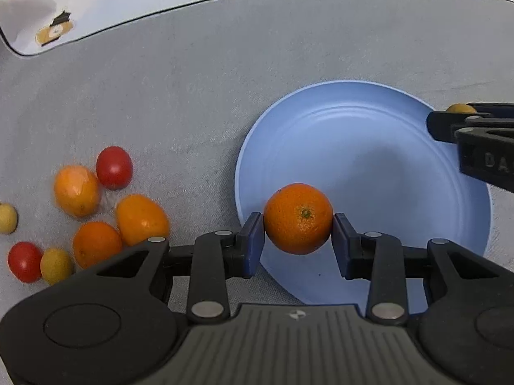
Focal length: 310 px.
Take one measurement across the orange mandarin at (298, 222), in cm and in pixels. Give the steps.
Real span ≈ 3.7 cm
Opposite edges: (298, 183), (298, 254)
Span in the image = 254 − 183 = 71 px
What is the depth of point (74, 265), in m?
0.172
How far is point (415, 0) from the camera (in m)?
0.421
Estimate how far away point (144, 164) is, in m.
0.227
